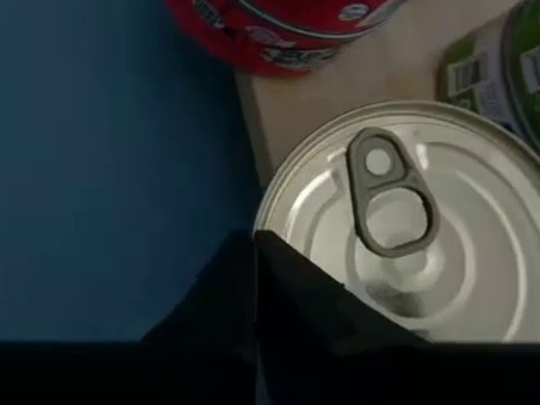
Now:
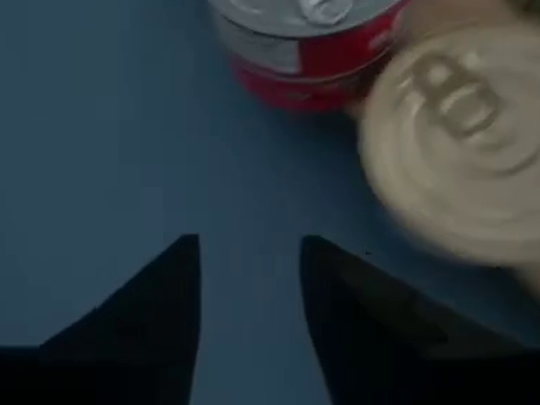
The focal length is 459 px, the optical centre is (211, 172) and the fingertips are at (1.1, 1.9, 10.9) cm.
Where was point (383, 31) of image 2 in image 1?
[369, 4]
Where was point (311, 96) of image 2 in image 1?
[223, 27]
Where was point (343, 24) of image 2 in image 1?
out of view
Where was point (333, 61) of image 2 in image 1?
out of view
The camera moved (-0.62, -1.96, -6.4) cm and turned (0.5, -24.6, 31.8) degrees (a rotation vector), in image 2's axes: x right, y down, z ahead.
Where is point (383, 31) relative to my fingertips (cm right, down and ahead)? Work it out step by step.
Same point in image 1: (369, 4)
Lens distortion: small
With the camera's turn undone = (369, 4) rotated by (-0.5, 24.6, -31.8) degrees = (476, -160)
Disparity in y = -160 − 31 = -191 px
Pixels from centre = -160 − 172 = -332 px
Depth = (focal length × move down − pixels from centre × move ahead) / disparity = (459 × (-1.96) − (-332) × (-6.4)) / (-191) = (-899.64 − 2124.8) / (-191) = -3024.44 / (-191) = 15.8 cm
Right of the camera = (x − centre x) × depth / focal length = (383 − 211) × 15.8 / 459 = 5.9 cm
Down from the camera = (y − centre y) × depth / focal length = (31 − 172) × 15.8 / 459 = -4.9 cm
From the fingertips = (right, down, depth) − fingertips = (5.9, -4.9, 15.8) − (1.1, 1.9, 10.9) = (4.8, -6.8, 4.9) cm
If I closed now, would that point be between the fingertips? no
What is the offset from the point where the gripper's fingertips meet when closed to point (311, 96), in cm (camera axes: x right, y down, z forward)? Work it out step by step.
Same point in image 1: (223, 27)
Lens distortion: small
With the camera's turn undone = (223, 27) rotated by (-0.5, 24.6, -31.8) degrees = (336, -18)
Disparity in y = -18 − 96 = -114 px
Pixels from centre = -18 − 172 = -190 px
Depth = (focal length × move down − pixels from centre × move ahead) / disparity = (459 × (-1.96) − (-190) × (-6.4)) / (-114) = (-899.64 − 1216) / (-114) = -2115.64 / (-114) = 18.6 cm
Right of the camera = (x − centre x) × depth / focal length = (311 − 211) × 18.6 / 459 = 4.1 cm
Down from the camera = (y − centre y) × depth / focal length = (96 − 172) × 18.6 / 459 = -3.1 cm
From the fingertips = (right, down, depth) − fingertips = (4.1, -3.1, 18.6) − (1.1, 1.9, 10.9) = (3.0, -5.0, 7.7) cm
If I closed now, would that point be between the fingertips? no
